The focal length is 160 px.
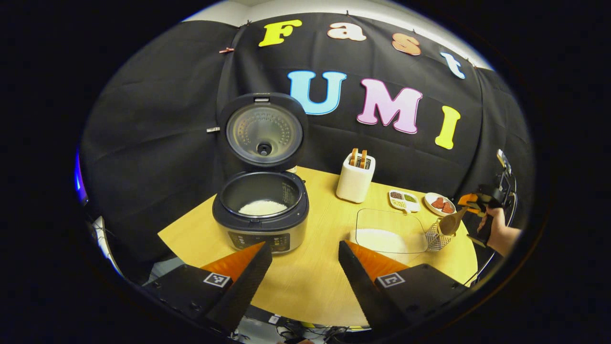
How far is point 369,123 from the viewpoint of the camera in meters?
0.708

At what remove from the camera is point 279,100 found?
296mm

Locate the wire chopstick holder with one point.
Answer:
[431, 235]

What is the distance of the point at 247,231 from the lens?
26.2 cm

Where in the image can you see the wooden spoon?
[448, 223]

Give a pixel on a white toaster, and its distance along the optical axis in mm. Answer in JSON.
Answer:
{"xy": [354, 180], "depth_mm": 545}

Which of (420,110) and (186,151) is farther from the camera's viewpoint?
(186,151)

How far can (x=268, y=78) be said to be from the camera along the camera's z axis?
0.740 meters

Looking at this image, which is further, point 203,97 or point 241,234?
point 203,97

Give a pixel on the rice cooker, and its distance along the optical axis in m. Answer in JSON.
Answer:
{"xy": [260, 224], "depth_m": 0.274}

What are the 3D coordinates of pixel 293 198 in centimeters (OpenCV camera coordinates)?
(-3.4, 7.1, 42.1)

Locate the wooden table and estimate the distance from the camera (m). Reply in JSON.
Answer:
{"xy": [315, 282], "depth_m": 0.277}

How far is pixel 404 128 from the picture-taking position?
0.657 m

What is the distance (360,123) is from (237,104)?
0.630 meters

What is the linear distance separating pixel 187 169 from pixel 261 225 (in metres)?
0.810

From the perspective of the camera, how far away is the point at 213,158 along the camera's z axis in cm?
91.4

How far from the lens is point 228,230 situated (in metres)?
0.264

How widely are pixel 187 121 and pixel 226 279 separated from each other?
3.194 ft

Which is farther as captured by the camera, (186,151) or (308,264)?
(186,151)

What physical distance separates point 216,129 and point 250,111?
71.9 cm

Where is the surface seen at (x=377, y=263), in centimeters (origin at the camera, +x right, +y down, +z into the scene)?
(5.4, 7.5, 8.8)

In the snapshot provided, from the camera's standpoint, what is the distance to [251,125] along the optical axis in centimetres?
36.2
